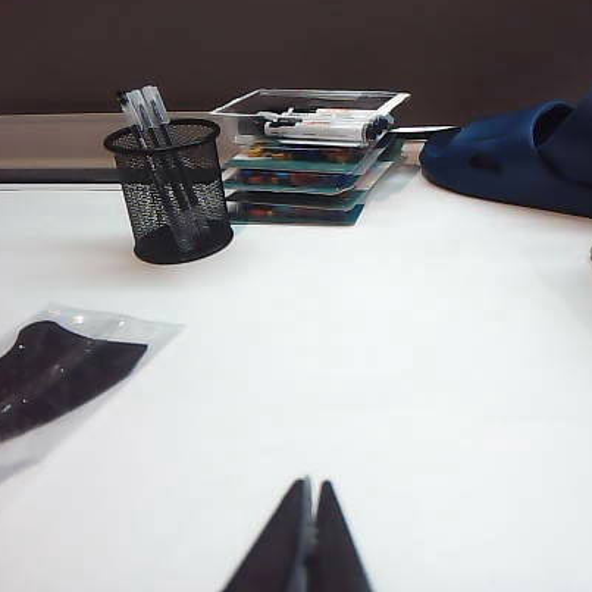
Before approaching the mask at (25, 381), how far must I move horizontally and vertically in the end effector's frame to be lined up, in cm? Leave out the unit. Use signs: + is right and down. [-21.0, 20.9]
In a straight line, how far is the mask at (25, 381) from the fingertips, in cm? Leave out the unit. 38.0
